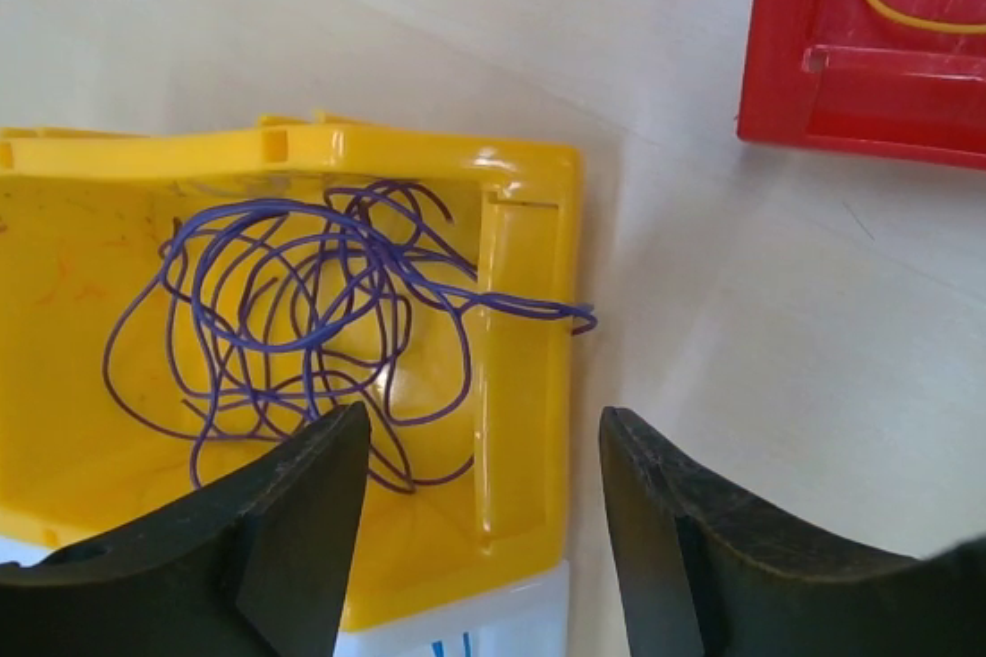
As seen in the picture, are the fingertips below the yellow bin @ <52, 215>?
Yes.
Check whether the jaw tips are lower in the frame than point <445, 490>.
No.
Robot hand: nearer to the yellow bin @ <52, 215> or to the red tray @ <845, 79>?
The red tray — that one's closer.
